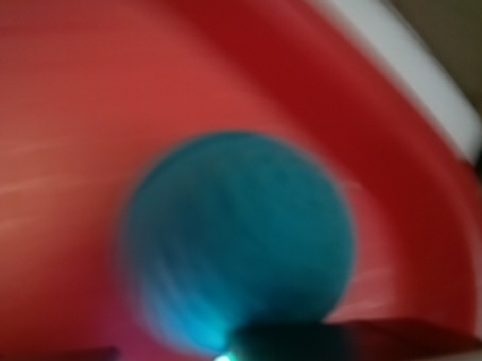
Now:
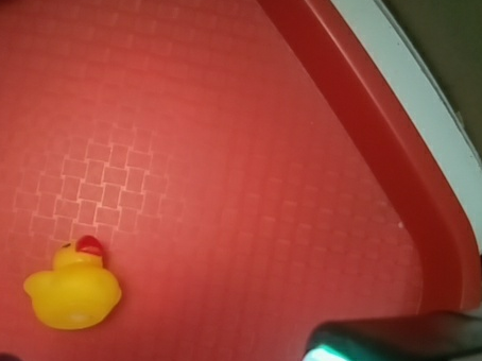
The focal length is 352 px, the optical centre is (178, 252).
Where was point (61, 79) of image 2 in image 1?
out of view
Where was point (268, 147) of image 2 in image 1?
[157, 142]
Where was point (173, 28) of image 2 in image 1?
out of view
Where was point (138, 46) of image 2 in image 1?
out of view
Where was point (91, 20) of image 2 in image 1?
out of view
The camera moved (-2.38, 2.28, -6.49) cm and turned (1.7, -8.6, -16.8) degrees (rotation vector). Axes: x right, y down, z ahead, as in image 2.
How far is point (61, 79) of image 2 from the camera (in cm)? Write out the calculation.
Same point in image 1: out of view, so can't triangulate
Estimated depth ≈ 14.5 cm
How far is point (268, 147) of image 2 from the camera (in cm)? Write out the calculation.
Same point in image 1: (157, 142)
Lens distortion: small
Without the rotation = (157, 142) rotated by (-1.7, 8.6, 16.8) degrees = (240, 159)
Disparity in x = 240 - 268 = -28 px
Pixels from centre = 240 - 178 = 62 px
Depth = (focal length · move right - pixels from centre · move ahead) / disparity = (352 · (-2.38) - 62 · (-6.49)) / (-28) = (-837.76 - (-402.38)) / (-28) = -435.38 / (-28) = 15.5 cm
